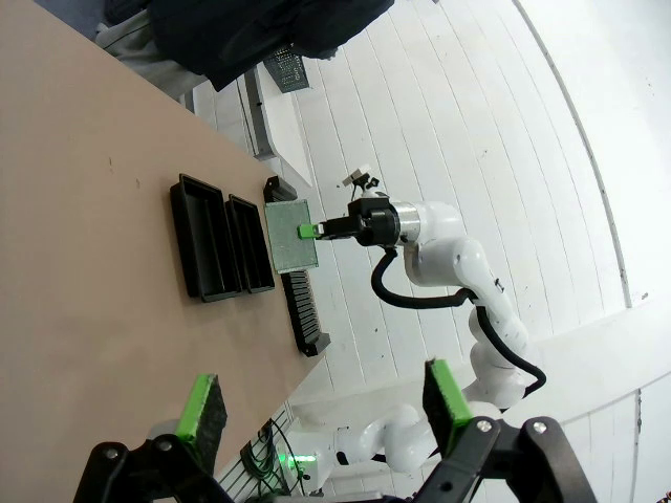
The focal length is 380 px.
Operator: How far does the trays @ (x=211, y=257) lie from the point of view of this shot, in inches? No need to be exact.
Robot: 24 inches
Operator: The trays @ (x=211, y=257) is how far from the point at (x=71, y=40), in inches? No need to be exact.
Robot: 16 inches
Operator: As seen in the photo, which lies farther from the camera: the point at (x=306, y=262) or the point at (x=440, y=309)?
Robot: the point at (x=440, y=309)
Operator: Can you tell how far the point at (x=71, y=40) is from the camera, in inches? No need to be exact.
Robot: 13 inches
